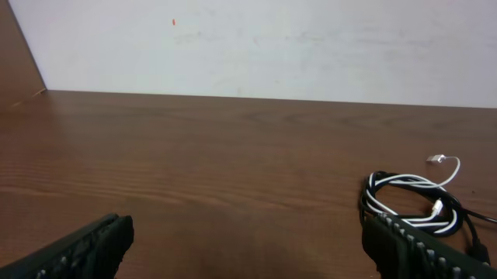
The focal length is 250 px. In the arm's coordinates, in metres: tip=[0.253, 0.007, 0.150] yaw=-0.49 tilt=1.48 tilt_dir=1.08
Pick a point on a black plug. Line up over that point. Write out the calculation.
Black plug: pixel (477, 251)
Where the gripper would land: below the image
Gap right in the image ≈ 0.242 m
Gap up in the image ≈ 0.099 m
Image right, in the arm's axes = (cos(yaw), sin(yaw)) = (cos(-0.49), sin(-0.49)) = (0.882, -0.471)
Image up, in the arm's axes = (-sin(yaw), cos(yaw)) = (0.471, 0.882)
Move = gap right × image right + gap up × image up = 0.242 × (0.882, -0.471) + 0.099 × (0.471, 0.882) = (0.260, -0.027) m
Goal = tip + move = (0.253, 0.007) + (0.260, -0.027) = (0.513, -0.020) m
Distance to move = √(0.260² + (-0.027)²) = 0.261 m
Already lined up (within 0.02 m)? 0.261 ≥ 0.02, so no
